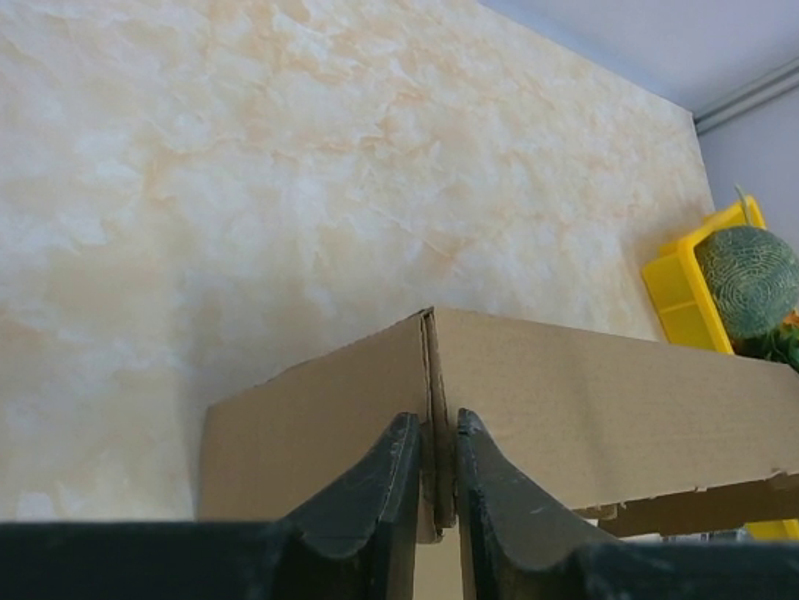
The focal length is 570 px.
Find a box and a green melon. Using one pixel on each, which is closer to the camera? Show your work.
Box: pixel (664, 439), depth ≈ 21.0 cm
Green melon: pixel (752, 272), depth ≈ 56.2 cm
Comparison: 21.0 < 56.2
Answer: box
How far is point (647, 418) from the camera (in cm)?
20.7
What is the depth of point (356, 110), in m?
0.400
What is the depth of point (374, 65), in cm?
42.1
